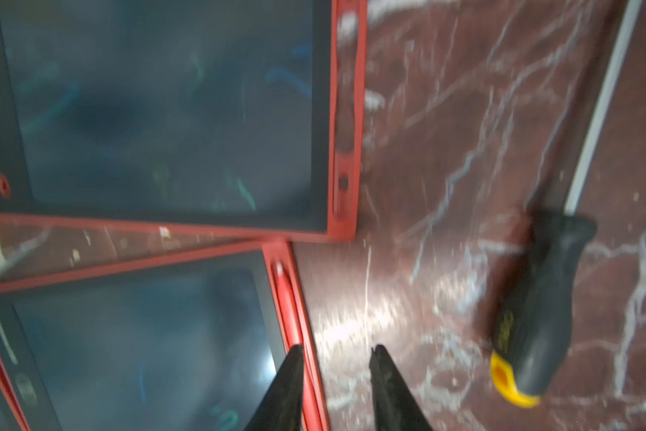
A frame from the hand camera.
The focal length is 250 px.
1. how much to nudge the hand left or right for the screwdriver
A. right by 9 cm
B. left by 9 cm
A.
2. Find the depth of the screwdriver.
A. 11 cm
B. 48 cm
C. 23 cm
A.
